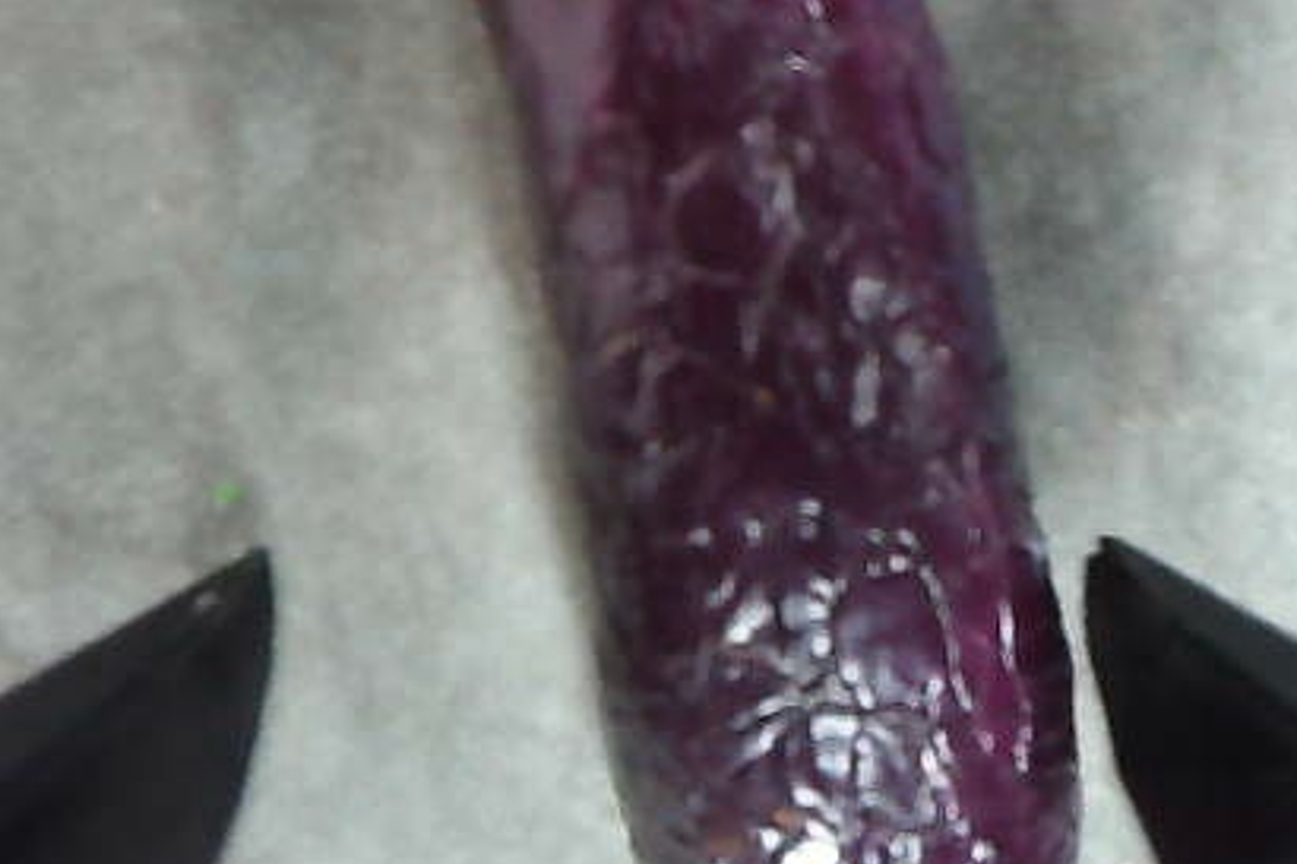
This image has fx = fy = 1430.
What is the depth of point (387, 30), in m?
0.138
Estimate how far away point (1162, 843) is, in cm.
9.8
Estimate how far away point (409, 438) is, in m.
0.145
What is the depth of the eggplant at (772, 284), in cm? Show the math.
Physical size ≈ 3.4 cm
Opposite edges: (555, 327), (977, 245)
Size in pixels = √((977 - 555)² + (327 - 245)²) = 430 px
Distance from the camera = focal length · physical size / size in pixels = 1430 · 3.4 / 430 = 11.3 cm
